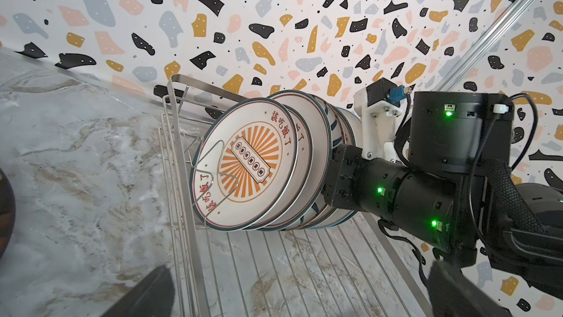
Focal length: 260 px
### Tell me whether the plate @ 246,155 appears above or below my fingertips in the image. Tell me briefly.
In the image, the plate @ 246,155 is above the fingertips.

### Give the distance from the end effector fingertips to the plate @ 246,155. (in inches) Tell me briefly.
Straight-line range from the fingertips to the plate @ 246,155: 11.3 inches.

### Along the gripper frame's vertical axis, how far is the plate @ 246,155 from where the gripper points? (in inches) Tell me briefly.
The gripper should go 4.4 inches down.

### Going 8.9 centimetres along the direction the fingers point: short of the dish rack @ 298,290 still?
Yes.

